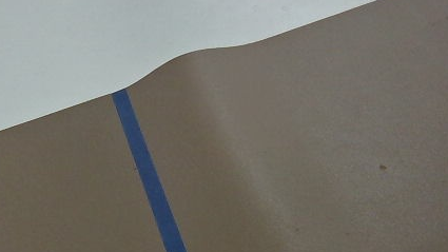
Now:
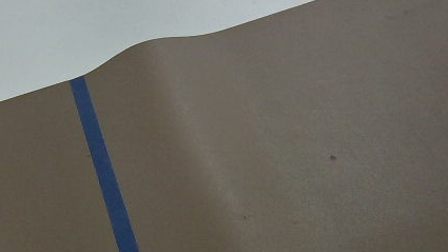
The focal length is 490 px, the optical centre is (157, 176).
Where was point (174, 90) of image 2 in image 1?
[217, 101]
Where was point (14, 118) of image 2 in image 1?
[58, 132]
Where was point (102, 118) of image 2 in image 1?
[146, 131]
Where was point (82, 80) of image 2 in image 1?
[125, 93]
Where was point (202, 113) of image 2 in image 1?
[247, 124]
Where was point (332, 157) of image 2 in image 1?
[382, 167]
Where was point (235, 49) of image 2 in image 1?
[276, 58]
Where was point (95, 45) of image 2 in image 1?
[126, 55]
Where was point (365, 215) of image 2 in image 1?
[419, 225]
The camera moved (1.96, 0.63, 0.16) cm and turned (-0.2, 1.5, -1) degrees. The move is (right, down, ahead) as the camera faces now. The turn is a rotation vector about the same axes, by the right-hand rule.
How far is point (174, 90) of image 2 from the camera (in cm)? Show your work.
In image 1: (217, 101)
Lens distortion: small
With the camera's turn undone = (217, 101) rotated by (0.2, -1.5, 1) degrees = (205, 100)
Shift in x = 205 - 174 = 31 px
Pixels from centre = 205 - 157 = 48 px
Depth = (focal length × move right - pixels from centre × move ahead) / shift = (490 × 1.96 - 48 × 0.16) / 31 = (960.4 - 7.68) / 31 = 952.72 / 31 = 30.7 cm
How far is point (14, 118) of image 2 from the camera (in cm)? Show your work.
In image 1: (58, 132)
Lens distortion: small
With the camera's turn undone = (58, 132) rotated by (0.2, -1.5, 1) degrees = (45, 128)
Shift in x = 45 - 14 = 31 px
Pixels from centre = 45 - 157 = -112 px
Depth = (focal length × move right - pixels from centre × move ahead) / shift = (490 × 1.96 - (-112) × 0.16) / 31 = (960.4 - (-17.92)) / 31 = 978.32 / 31 = 31.6 cm
